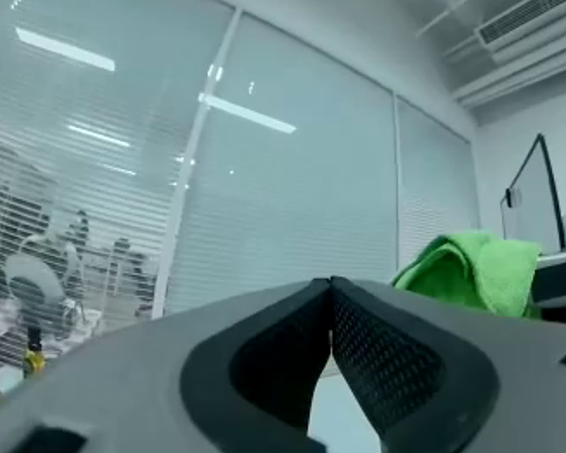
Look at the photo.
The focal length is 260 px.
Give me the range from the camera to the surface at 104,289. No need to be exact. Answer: around 78 centimeters
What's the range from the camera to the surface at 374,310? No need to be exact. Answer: around 9 centimeters
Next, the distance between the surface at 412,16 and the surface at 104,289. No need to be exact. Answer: around 281 centimeters
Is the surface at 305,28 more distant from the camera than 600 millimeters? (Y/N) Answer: Y
